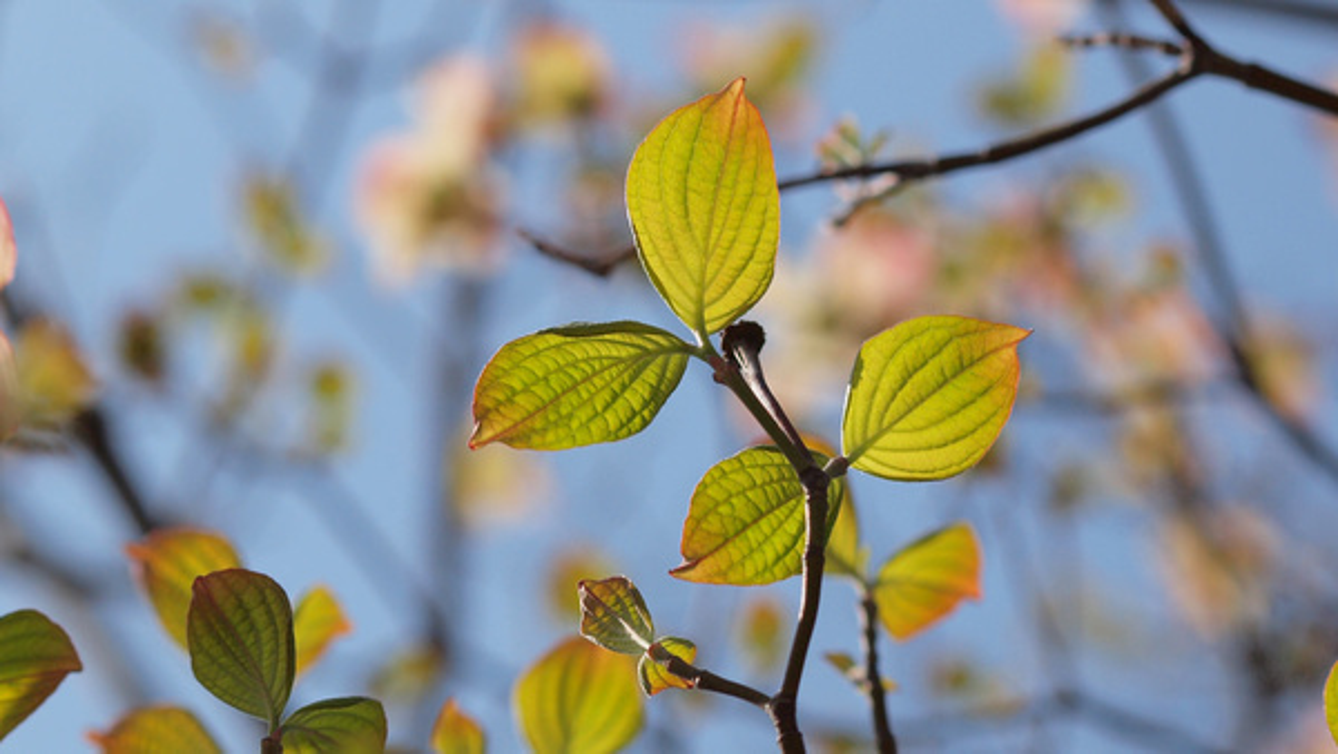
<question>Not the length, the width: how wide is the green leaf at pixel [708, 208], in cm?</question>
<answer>2.8</answer>
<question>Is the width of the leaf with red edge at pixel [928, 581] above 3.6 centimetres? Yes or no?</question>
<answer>No</answer>
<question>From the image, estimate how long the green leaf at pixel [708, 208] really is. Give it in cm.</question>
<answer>4.4</answer>
